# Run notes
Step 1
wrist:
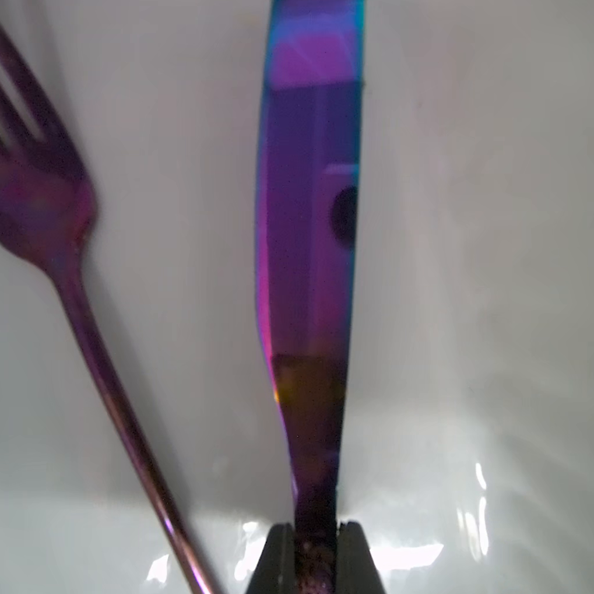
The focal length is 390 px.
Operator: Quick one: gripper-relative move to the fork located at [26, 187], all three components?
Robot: 59 mm left, 75 mm up and 25 mm forward
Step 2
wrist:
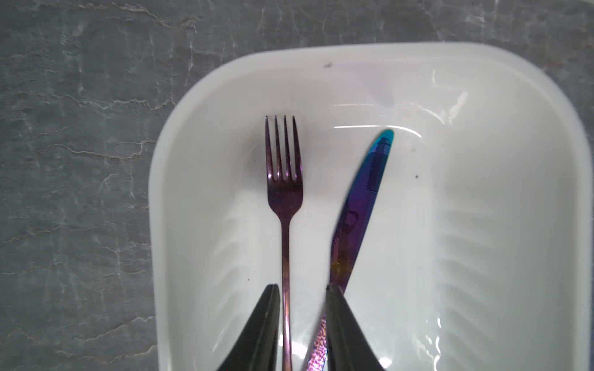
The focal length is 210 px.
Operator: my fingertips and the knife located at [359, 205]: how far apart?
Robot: Roughly 70 mm
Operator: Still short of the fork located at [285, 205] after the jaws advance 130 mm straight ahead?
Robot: Nope
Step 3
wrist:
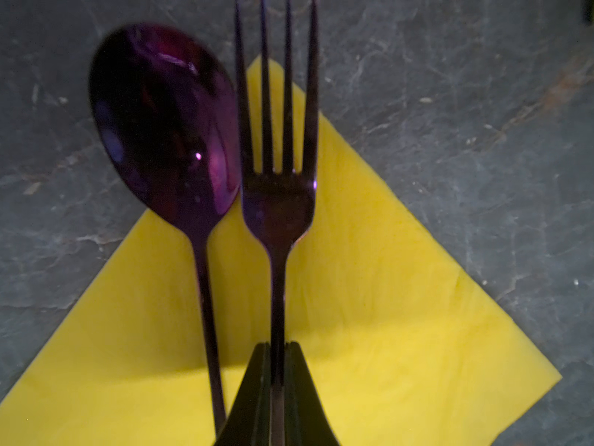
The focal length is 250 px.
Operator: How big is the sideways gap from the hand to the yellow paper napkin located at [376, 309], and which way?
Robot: 43 mm right
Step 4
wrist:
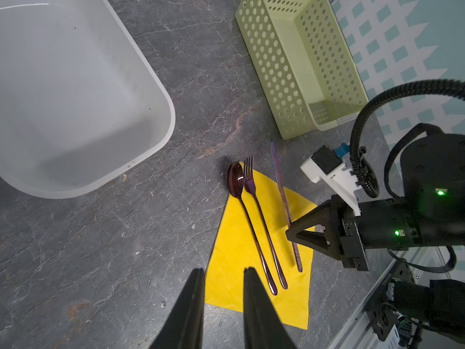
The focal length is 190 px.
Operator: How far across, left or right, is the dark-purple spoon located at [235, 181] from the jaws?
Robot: 22 mm right
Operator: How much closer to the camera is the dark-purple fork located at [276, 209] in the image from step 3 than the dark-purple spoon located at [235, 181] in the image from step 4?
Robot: 226 mm
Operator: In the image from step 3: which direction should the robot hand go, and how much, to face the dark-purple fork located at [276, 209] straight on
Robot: 1 mm right and 54 mm up
